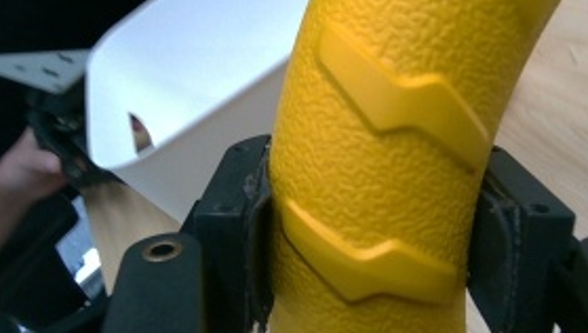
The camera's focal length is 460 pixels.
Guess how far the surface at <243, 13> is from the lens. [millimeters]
about 390 millimeters
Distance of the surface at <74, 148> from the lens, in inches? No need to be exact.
about 16 inches
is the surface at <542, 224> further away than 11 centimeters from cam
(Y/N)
N
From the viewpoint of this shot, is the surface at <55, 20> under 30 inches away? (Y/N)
N
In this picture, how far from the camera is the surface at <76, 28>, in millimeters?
about 1274 millimeters
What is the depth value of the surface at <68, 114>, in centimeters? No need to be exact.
about 42 centimeters
